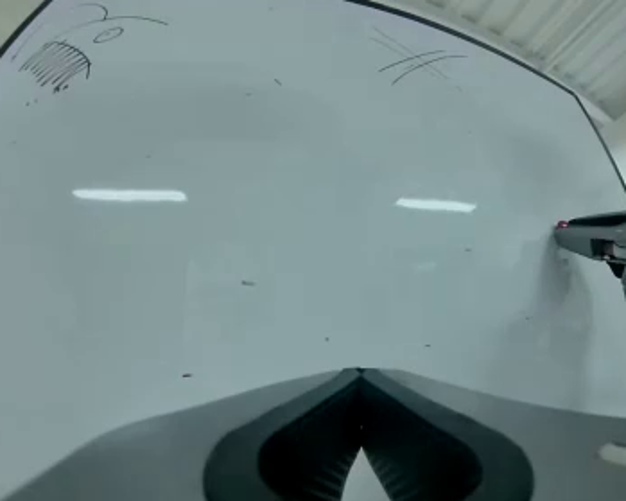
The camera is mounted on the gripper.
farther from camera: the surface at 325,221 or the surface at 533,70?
the surface at 533,70
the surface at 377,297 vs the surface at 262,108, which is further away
the surface at 262,108
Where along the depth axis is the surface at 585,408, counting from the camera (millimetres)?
193mm
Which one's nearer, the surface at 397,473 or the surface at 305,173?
the surface at 397,473
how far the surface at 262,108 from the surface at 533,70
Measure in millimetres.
646mm
